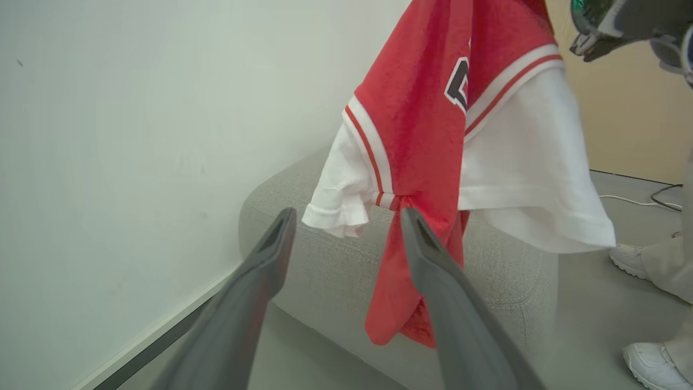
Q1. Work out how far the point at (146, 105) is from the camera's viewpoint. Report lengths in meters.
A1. 0.465m

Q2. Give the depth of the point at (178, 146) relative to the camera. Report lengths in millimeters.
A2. 527mm

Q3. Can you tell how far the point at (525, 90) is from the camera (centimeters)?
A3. 17.2cm

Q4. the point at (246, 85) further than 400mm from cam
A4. yes

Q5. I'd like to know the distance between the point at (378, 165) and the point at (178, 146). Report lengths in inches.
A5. 19.2in

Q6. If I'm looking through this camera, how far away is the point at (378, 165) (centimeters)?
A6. 21.4cm

